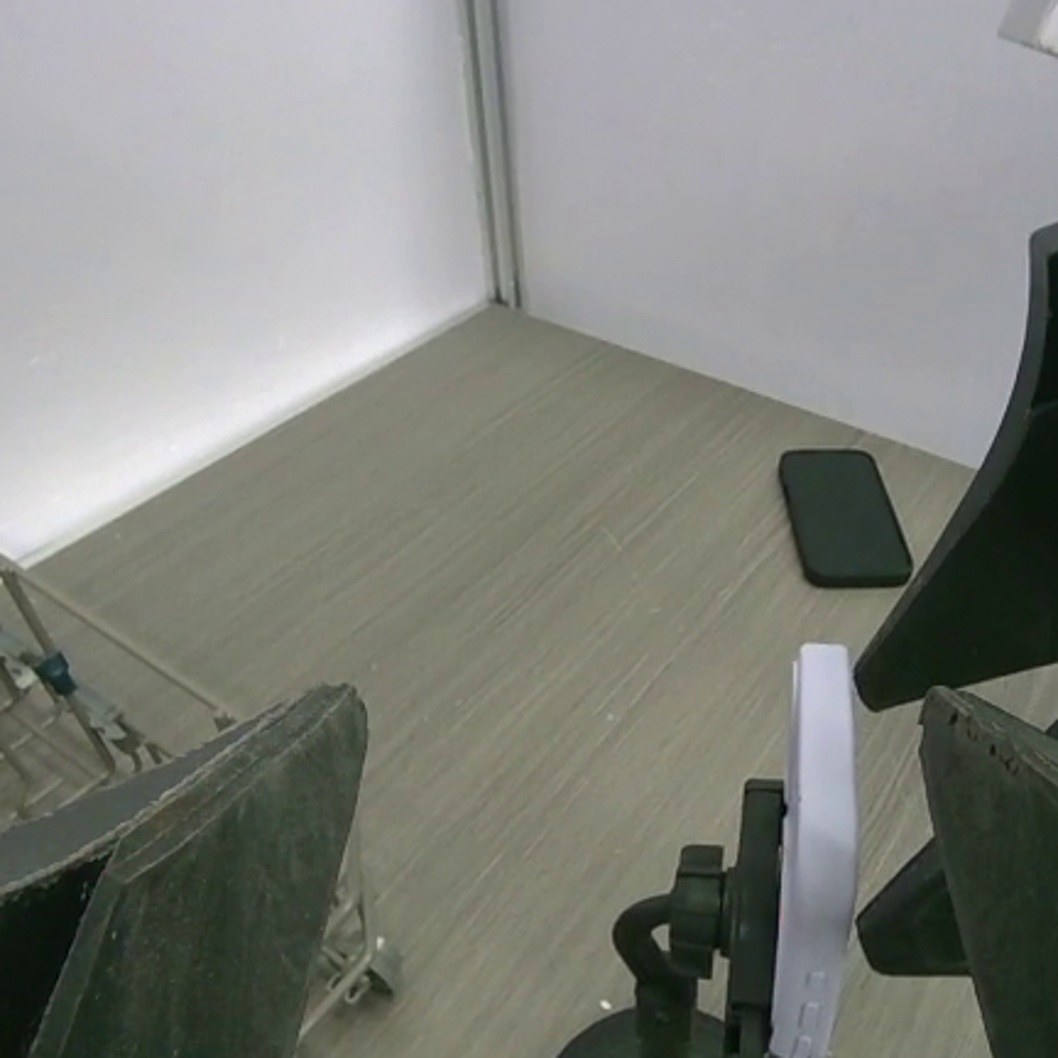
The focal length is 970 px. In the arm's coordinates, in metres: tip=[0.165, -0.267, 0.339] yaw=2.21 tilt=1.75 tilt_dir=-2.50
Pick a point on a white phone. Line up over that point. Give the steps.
White phone: at (821, 748)
Going straight down, the gripper lands: below the image
Offset right in the image ≈ 0.037 m
Offset up in the image ≈ 0.031 m
Image right, in the arm's axes = (cos(yaw), sin(yaw)) = (cos(2.21), sin(2.21)) = (-0.597, 0.803)
Image up, in the arm's axes = (-sin(yaw), cos(yaw)) = (-0.803, -0.597)
Move = offset right · image right + offset up · image up = 0.037 · (-0.597, 0.803) + 0.031 · (-0.803, -0.597) = (-0.047, 0.011) m
Target = tip + move = (0.165, -0.267) + (-0.047, 0.011) = (0.118, -0.256) m
Distance to move = √((-0.047)² + 0.011²) = 0.048 m
Lined up to begin with (within 0.02 m)? 0.048 ≥ 0.02, so no
